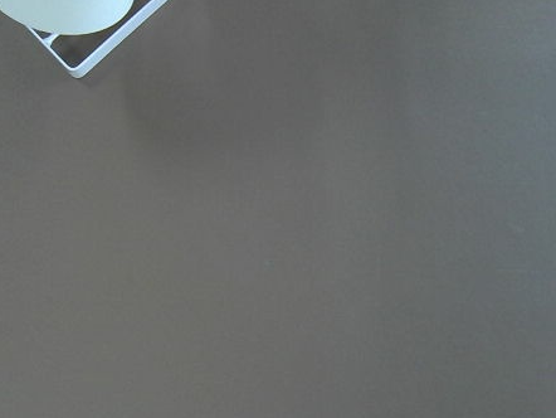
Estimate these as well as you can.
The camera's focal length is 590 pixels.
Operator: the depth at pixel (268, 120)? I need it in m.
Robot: 0.377m
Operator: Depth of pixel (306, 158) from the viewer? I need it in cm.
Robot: 37.8cm
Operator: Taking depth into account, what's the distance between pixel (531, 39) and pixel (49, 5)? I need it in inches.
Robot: 12.1in
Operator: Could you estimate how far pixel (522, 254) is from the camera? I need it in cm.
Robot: 39.0cm
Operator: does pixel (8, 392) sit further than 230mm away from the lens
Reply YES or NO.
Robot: YES
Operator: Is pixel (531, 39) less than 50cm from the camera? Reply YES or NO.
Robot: YES
